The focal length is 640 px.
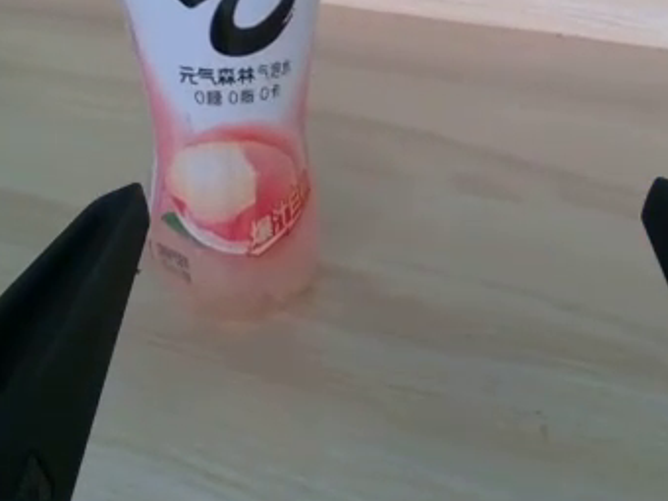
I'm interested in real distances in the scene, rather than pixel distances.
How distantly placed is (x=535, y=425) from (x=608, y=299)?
8.0 centimetres

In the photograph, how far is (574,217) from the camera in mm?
326

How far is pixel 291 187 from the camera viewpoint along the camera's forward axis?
0.743 feet

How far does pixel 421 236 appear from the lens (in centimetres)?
31.1

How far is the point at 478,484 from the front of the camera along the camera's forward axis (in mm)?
213

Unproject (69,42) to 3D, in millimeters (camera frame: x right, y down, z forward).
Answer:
(-204, -161, 495)

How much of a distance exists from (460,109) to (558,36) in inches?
6.51

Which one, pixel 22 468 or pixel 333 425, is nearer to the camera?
pixel 22 468

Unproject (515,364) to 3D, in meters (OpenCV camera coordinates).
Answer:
(0.071, 0.045, 0.250)

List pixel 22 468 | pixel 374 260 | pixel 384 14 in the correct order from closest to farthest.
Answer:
pixel 22 468 < pixel 374 260 < pixel 384 14

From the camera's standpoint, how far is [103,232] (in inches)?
4.12

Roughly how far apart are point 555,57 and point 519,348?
0.315 metres

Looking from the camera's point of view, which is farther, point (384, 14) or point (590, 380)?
point (384, 14)

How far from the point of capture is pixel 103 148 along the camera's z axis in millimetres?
374

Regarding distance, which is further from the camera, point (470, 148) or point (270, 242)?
point (470, 148)

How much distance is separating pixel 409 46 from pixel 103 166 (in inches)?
10.56

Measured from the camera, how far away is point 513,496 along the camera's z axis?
20.9cm

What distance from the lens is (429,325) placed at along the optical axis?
266mm

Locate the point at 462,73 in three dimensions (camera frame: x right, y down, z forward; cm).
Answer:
(9.6, -13.1, 46.7)

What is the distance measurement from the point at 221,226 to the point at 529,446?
0.430ft

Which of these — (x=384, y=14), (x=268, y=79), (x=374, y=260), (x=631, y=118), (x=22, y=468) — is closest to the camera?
(x=22, y=468)

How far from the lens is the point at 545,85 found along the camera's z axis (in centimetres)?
44.9

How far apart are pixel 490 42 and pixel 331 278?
0.317 meters
